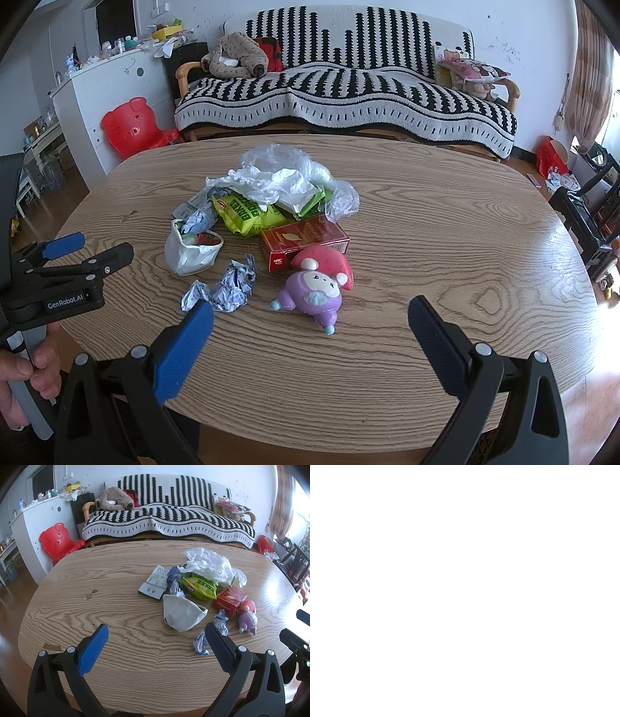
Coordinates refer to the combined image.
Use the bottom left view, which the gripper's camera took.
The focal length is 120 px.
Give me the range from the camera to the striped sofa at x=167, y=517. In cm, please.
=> 80.3 cm
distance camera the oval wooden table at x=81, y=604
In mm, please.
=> 256 mm
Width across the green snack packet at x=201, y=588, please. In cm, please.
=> 4.2 cm
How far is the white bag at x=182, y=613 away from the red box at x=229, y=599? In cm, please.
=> 12.9 cm
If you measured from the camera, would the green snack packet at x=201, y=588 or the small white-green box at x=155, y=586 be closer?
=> the green snack packet
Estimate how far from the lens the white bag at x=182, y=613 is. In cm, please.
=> 18.2 cm
